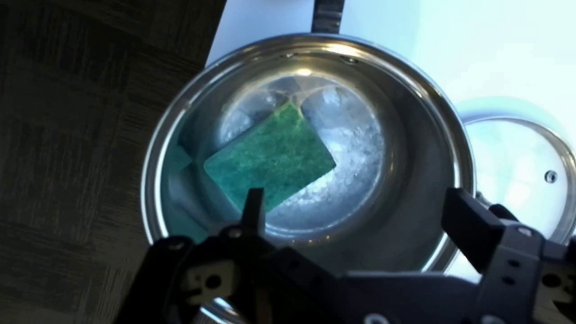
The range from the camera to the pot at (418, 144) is 0.224 metres.
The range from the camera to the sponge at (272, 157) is 0.250 metres.
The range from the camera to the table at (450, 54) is 0.252 metres.
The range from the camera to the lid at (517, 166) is 0.280 metres.
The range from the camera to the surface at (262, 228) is 0.142 metres.
